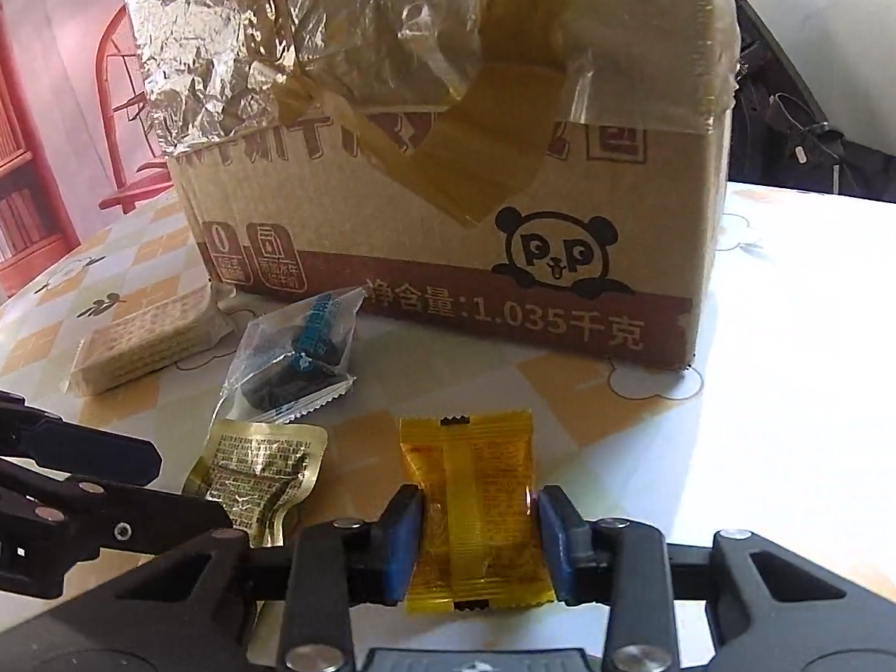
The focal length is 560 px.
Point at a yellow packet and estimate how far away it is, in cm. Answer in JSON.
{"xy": [472, 465], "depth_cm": 13.5}
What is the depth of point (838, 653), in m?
0.050
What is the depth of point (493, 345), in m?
0.248
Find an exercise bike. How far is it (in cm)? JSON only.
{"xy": [787, 142], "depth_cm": 67.8}
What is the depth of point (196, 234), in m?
0.304
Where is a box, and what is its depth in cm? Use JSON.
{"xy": [389, 88], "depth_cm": 18.7}
